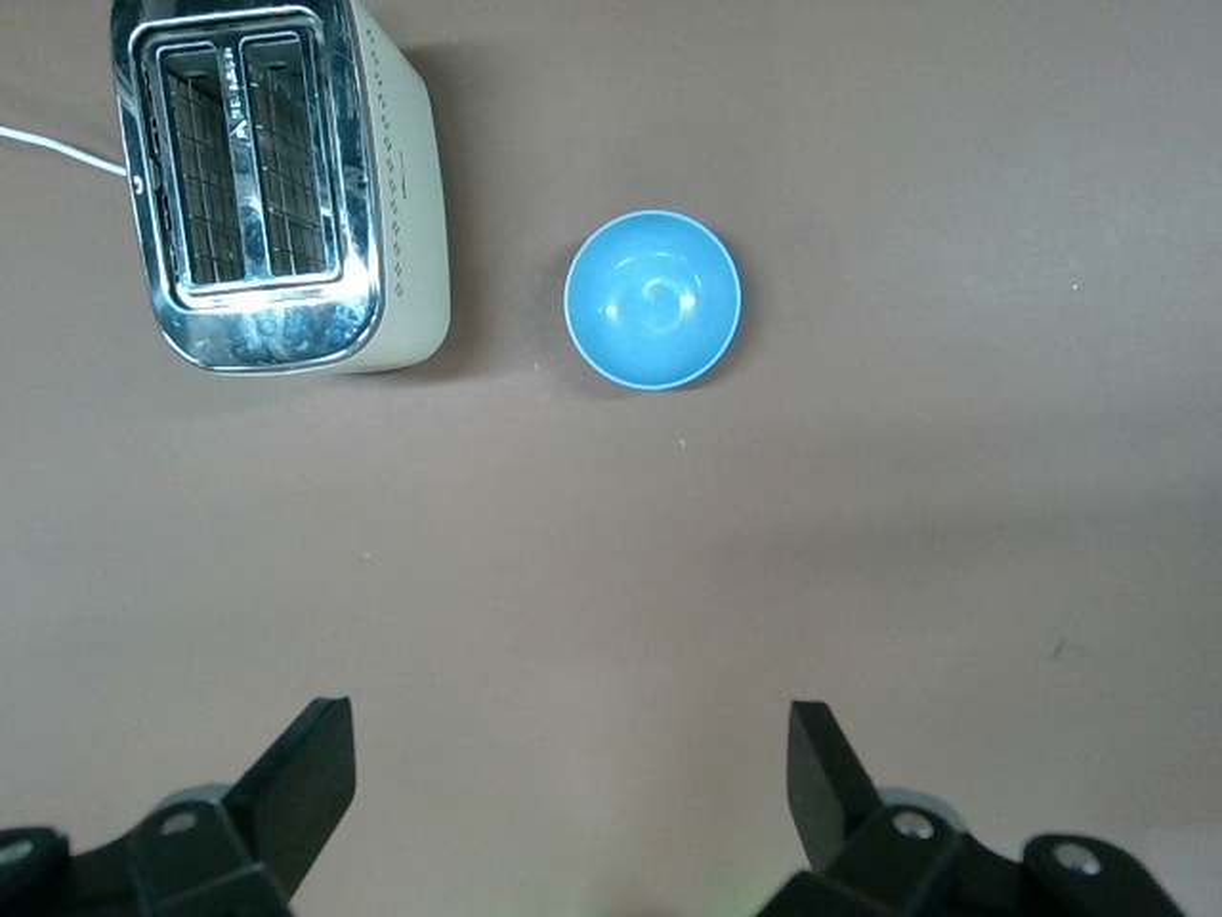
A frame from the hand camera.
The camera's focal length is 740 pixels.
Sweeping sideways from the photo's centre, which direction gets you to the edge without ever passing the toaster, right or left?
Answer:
right
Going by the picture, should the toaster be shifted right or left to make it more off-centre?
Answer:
left
